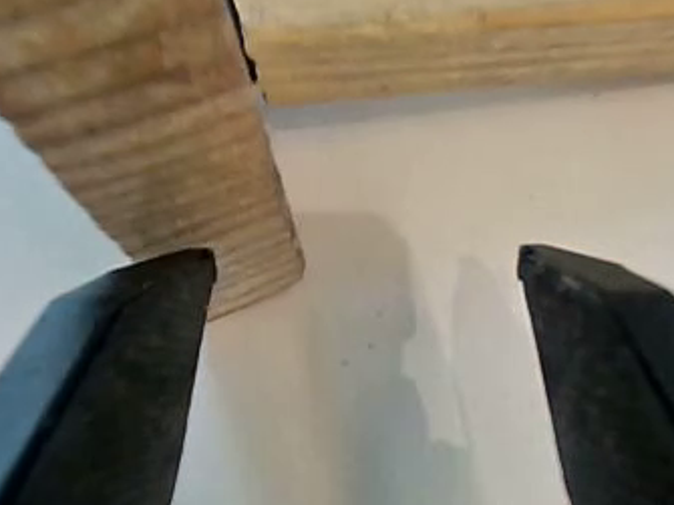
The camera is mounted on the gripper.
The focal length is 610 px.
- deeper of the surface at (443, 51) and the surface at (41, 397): The surface at (443, 51).
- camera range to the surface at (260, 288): 12 centimeters.
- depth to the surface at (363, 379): 12 centimeters.
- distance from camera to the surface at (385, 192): 13 centimeters.
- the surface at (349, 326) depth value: 12 centimeters.
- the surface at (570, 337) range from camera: 8 centimeters.
